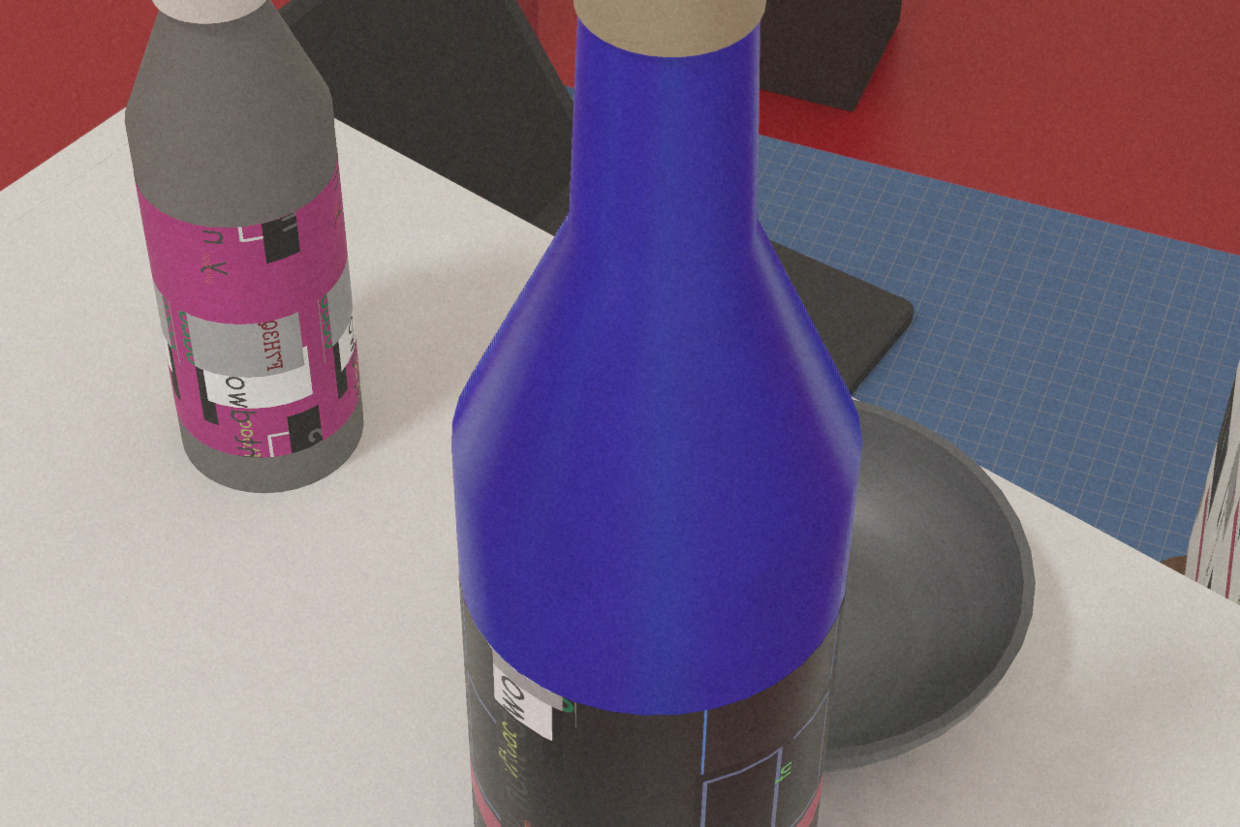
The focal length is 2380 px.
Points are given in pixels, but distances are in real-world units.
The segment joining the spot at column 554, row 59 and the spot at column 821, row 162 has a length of 1.17 metres.
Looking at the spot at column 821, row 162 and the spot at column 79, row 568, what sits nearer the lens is the spot at column 79, row 568.
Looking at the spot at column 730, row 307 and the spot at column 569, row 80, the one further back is the spot at column 569, row 80.
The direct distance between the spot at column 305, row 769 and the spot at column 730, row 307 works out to 0.26 metres.
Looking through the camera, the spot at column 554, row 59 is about 2.53 metres away.
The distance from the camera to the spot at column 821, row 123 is 2.46 metres.
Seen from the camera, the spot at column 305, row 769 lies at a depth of 0.61 metres.
